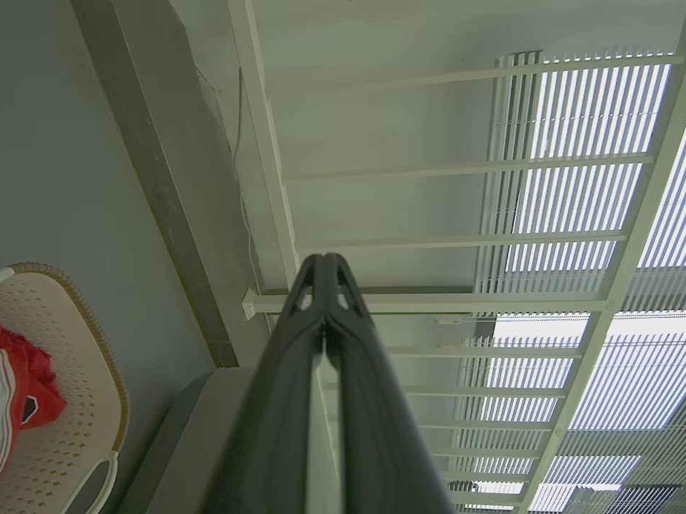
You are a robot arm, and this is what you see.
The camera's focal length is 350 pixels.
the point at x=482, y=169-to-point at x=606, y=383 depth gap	517 mm
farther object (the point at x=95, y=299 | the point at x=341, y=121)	the point at x=341, y=121
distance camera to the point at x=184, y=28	719 mm
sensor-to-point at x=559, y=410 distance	1203 mm
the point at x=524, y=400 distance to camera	1250 mm
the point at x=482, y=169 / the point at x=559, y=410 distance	917 mm
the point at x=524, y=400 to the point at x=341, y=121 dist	1107 mm
